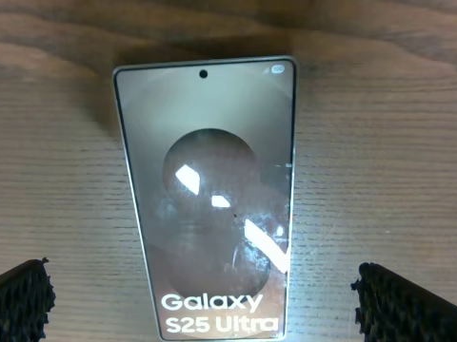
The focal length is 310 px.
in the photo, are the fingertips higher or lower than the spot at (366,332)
higher
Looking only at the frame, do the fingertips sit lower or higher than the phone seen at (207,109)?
lower
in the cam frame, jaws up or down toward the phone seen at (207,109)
up
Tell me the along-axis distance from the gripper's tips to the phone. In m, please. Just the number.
0.063
